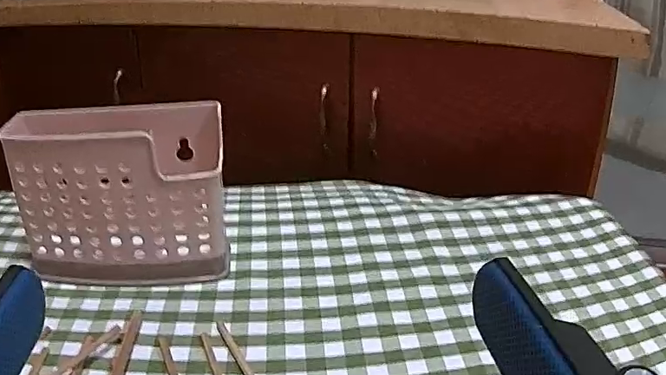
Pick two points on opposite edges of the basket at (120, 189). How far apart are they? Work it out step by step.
Real size ≈ 15.6 cm
Opposite edges: (108, 107), (118, 283)
Apparent size = √((118 - 108)² + (283 - 107)²) = 176 px
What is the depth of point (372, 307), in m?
0.409
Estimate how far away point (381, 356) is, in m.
0.357
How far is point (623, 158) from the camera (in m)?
1.305
